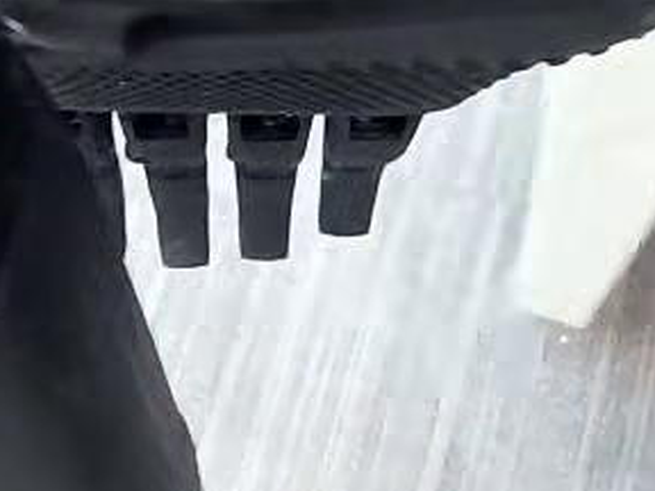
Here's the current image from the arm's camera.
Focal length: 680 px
Query: depth of pixel (73, 442)
(in inches) No need to be exact. Return JSON.
Result: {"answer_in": 3}
Query: Does pixel (226, 80) lie farther from the camera than pixel (303, 132)? Return JSON.
Result: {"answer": false}
Query: Depth reading at pixel (392, 64)? (in inches) No need to be exact. Return JSON.
Result: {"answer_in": 3}
Query: Is pixel (155, 126) nearer to the camera than pixel (44, 426), or the other way round? Return JSON.
Result: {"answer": "pixel (44, 426)"}
Query: From this vantage point, how far off is pixel (494, 426)? (in inches) No need to be exact. Return JSON.
Result: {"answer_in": 27}
